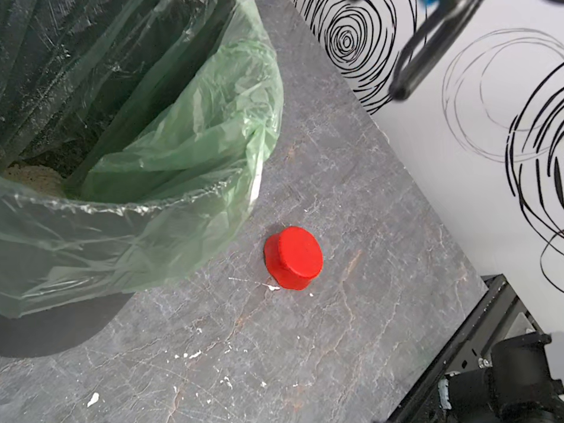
Prompt: Does the width of the red lid exceed 50 millimetres?
Response: Yes.

Prompt: Estimate the distance between the camera and the red lid. Measure in millimeters. Digits only.
Response: 467

